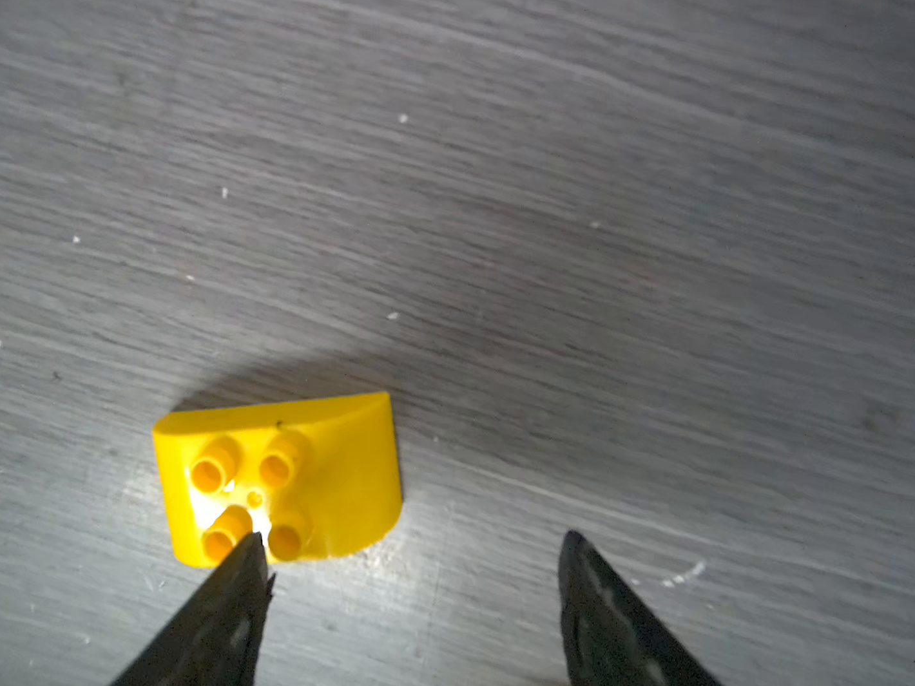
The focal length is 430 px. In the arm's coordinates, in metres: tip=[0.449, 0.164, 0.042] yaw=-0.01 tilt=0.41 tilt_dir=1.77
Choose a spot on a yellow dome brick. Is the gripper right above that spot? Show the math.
Yellow dome brick: at (292, 477)
Going straight down, the gripper lands at: (432, 498)
Offset right in the picture ≈ -0.030 m
Offset up in the picture ≈ 0.014 m
Picture right, in the arm's axes = (cos(yaw), sin(yaw)) = (cos(-0.01), sin(-0.01)) = (1.000, -0.010)
Picture up, in the arm's axes = (-sin(yaw), cos(yaw)) = (0.010, 1.000)
Move = offset right × picture right + offset up × picture up = -0.030 × (1.000, -0.010) + 0.014 × (0.010, 1.000) = (-0.030, 0.014) m
Target = tip + move = (0.449, 0.164) + (-0.030, 0.014) = (0.419, 0.178) m
Length of the move = √((-0.030)² + 0.014²) = 0.033 m
Lined up (within 0.02 m)? 0.033 ≥ 0.02, so no
